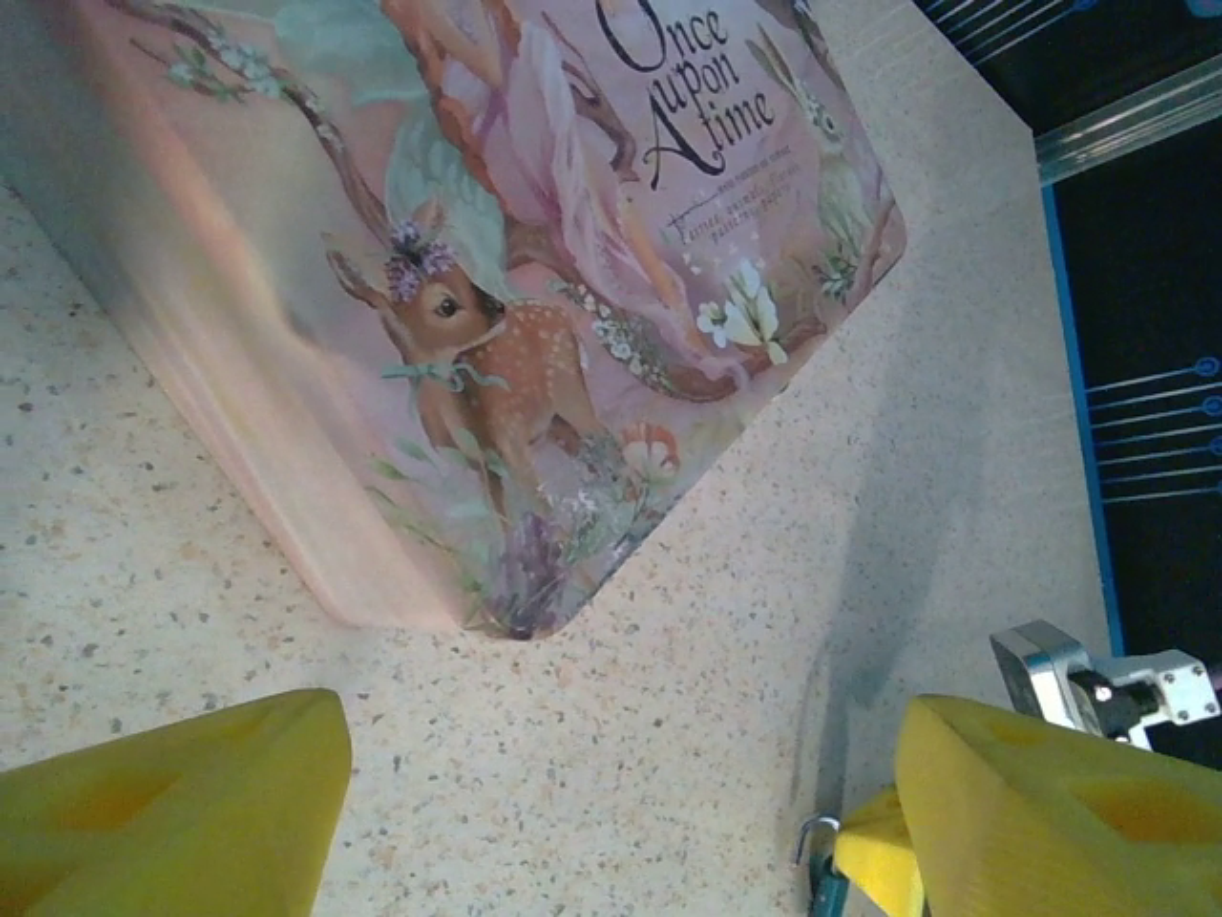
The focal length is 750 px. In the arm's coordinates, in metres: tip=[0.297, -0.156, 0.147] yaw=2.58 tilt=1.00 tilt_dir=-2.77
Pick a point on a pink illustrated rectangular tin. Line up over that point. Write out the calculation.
Pink illustrated rectangular tin: pixel (516, 287)
Where the gripper would land: (262, 692)
Offset right in the image ~ 0.014 m
Offset up in the image ~ 0.085 m
Image right, in the arm's axes = (cos(yaw), sin(yaw)) = (cos(2.58), sin(2.58)) = (-0.846, 0.533)
Image up, in the arm's axes = (-sin(yaw), cos(yaw)) = (-0.533, -0.846)
Move = offset right * image right + offset up * image up = 0.014 * (-0.846, 0.533) + 0.085 * (-0.533, -0.846) = (-0.057, -0.064) m
Goal = tip + move = (0.297, -0.156) + (-0.057, -0.064) = (0.240, -0.220) m
Distance to move = sqrt((-0.057)**2 + (-0.064)**2) = 0.086 m
Lined up to begin with (within 0.02 m)? 0.086 >= 0.02, so no
